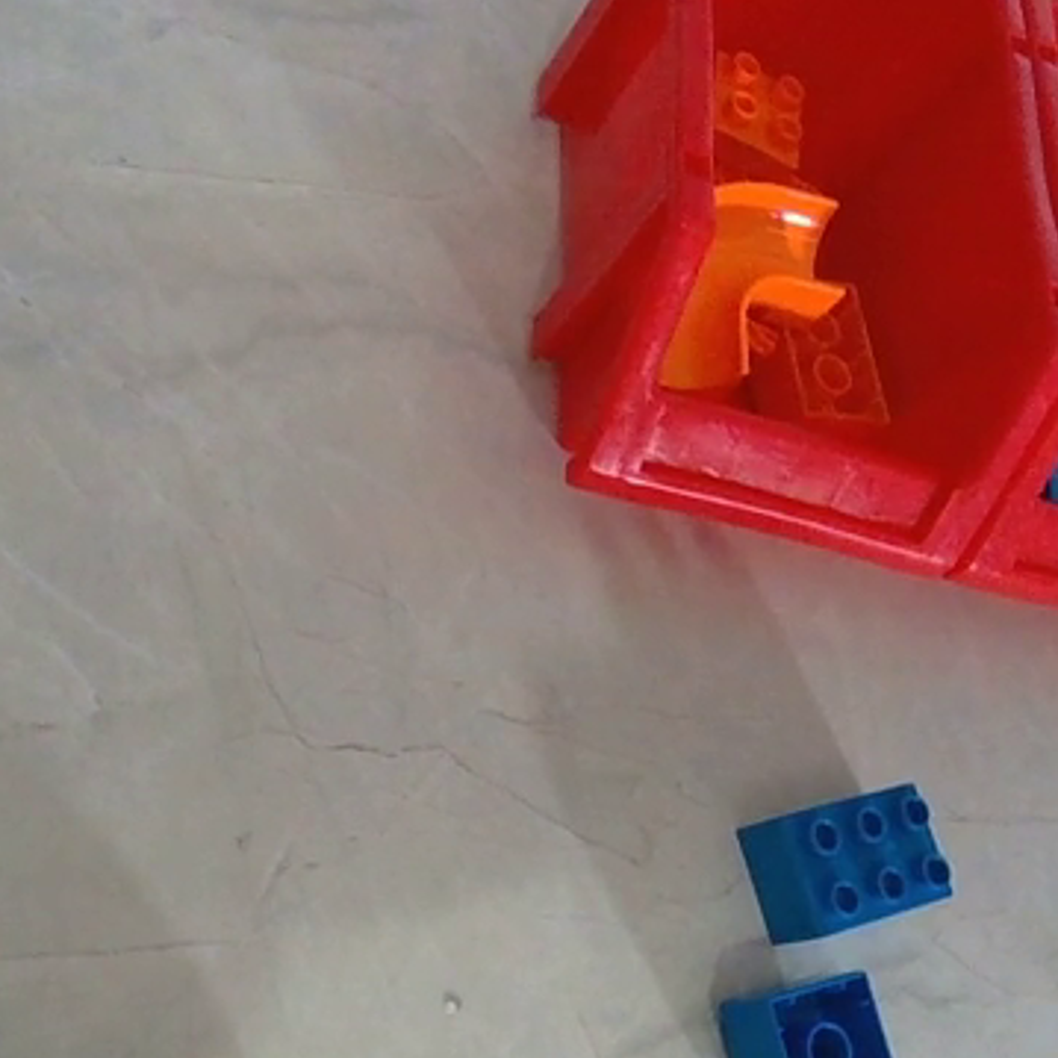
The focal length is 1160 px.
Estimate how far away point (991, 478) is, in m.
0.306
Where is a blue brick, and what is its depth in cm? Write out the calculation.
Position in the image: (844, 862)
Opposite edges: (755, 890), (937, 838)
Size in the image = √((937 - 755)² + (890 - 838)²) = 189 px
True size ≈ 5.1 cm
Distance from the camera = focal length · true size / size in the image = 1160 · 5.1 / 189 = 31.3 cm
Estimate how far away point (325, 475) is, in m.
0.294
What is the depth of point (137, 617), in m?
0.265
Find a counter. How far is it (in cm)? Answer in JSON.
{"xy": [57, 582], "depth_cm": 26.0}
